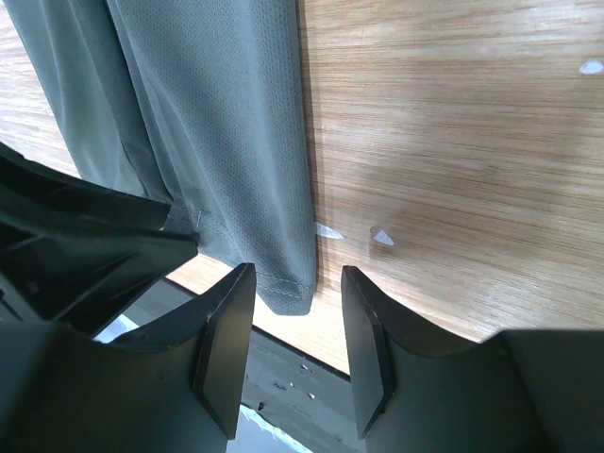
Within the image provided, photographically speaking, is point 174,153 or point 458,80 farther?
point 174,153

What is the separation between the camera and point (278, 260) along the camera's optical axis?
17.2 cm

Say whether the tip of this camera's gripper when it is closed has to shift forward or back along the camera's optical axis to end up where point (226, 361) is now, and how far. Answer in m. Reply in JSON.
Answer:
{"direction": "back", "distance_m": 0.056}

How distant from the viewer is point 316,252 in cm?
17.2

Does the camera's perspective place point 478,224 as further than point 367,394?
Yes

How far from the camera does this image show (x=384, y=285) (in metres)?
0.155

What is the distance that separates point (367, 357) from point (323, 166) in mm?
78

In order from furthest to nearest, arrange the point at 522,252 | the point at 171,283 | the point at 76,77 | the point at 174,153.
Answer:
the point at 171,283, the point at 76,77, the point at 174,153, the point at 522,252

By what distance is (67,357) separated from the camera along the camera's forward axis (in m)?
0.037

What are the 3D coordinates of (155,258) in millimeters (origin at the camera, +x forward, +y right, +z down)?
(193, -78, 17)

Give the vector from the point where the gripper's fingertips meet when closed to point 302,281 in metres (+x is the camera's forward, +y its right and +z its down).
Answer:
(0.022, 0.002, 0.008)

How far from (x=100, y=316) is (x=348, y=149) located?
143mm

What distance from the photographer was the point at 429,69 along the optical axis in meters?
0.103

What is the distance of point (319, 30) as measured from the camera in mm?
118

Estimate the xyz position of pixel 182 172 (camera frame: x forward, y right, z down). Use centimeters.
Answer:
(19.3, -6.3, -2.8)

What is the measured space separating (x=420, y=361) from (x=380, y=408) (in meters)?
0.031

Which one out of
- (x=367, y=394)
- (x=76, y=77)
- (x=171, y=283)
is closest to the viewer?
(x=367, y=394)

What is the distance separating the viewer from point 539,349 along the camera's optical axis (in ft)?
0.110

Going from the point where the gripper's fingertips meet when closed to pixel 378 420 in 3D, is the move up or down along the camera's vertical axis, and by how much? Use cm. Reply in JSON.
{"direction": "down", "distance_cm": 2.3}

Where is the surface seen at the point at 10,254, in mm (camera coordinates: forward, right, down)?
(141, -113, 11)

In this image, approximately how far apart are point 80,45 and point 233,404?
0.205m

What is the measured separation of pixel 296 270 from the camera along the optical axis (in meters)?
0.170

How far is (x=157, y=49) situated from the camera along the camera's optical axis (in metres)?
0.148

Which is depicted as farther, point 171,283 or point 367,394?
point 171,283

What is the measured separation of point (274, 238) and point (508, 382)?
0.137 meters

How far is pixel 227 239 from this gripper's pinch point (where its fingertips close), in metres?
0.063

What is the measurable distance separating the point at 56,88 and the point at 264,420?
29.4 centimetres
